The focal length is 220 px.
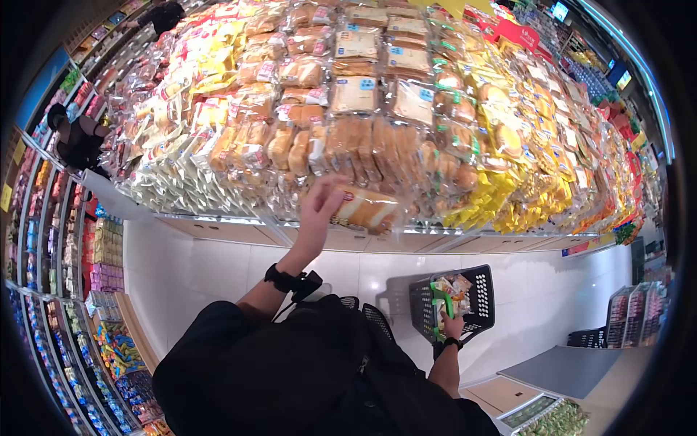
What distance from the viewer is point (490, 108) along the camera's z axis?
441 millimetres

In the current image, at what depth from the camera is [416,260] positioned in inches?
58.86

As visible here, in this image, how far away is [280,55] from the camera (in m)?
0.522

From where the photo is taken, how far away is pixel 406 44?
505 millimetres

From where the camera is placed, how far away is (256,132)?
1.615 ft

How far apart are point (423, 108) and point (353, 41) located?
0.284 m

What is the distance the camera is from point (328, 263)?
1.446 metres

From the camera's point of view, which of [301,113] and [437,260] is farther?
[437,260]

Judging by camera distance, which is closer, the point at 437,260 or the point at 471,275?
the point at 471,275

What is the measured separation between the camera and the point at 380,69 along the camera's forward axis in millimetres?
519

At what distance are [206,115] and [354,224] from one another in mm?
548

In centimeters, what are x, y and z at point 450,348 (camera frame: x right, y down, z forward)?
(32.3, 39.0, 51.1)

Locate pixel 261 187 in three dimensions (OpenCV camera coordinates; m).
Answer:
(-0.215, -0.077, 0.575)

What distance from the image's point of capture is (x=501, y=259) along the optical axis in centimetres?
156.5

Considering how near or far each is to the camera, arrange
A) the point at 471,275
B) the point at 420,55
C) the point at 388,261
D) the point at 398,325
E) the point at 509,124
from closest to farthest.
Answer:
the point at 509,124 → the point at 420,55 → the point at 471,275 → the point at 398,325 → the point at 388,261

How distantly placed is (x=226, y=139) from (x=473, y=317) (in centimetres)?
146.9

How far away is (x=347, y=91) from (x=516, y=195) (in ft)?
1.938

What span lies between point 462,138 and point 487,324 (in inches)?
42.25

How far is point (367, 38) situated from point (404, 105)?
0.835ft

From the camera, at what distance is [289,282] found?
1.275 ft

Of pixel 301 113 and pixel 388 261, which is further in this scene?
pixel 388 261

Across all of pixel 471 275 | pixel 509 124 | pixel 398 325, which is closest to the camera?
pixel 509 124

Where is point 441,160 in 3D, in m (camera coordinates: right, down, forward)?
(0.241, -0.130, 0.484)
